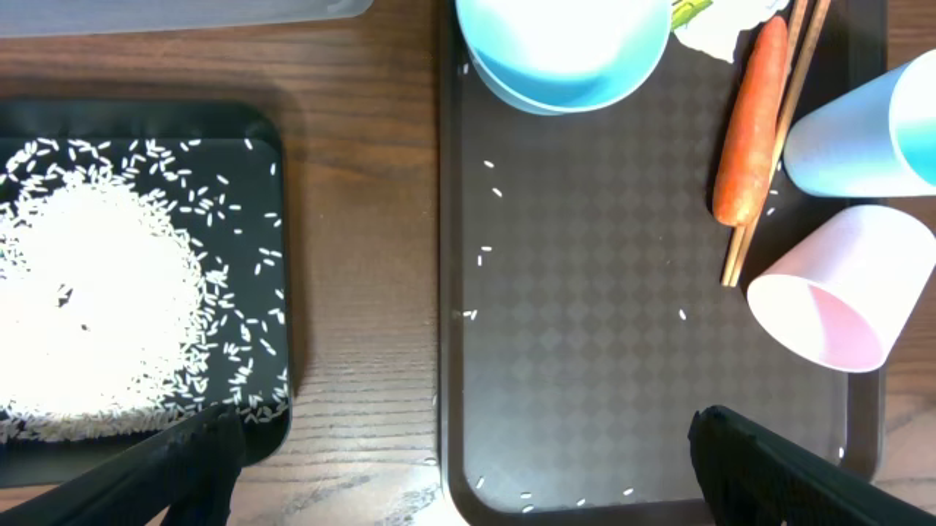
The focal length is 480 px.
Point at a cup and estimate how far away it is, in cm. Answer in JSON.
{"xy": [800, 307], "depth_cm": 31.2}
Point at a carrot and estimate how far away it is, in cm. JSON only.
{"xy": [742, 181], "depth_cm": 28.9}
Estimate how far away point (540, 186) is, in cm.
29.6
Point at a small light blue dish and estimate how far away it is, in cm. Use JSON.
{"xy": [566, 53], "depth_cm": 29.4}
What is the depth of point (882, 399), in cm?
32.2
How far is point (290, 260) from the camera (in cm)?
27.9
